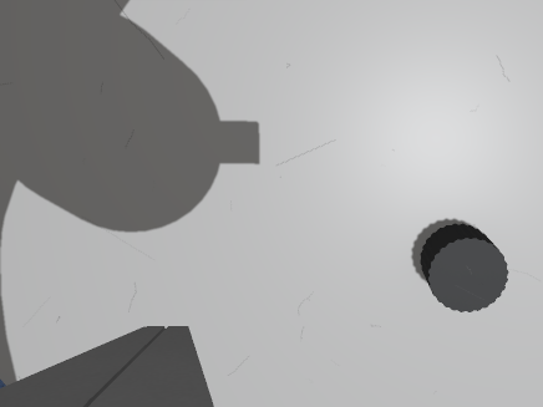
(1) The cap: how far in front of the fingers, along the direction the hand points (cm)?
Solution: Approx. 9.8 centimeters.
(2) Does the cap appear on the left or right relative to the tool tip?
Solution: Right.
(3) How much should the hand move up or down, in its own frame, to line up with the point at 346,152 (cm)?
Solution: Up by 3.2 centimeters.
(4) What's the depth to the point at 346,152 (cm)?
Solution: Approx. 22.6 centimeters.
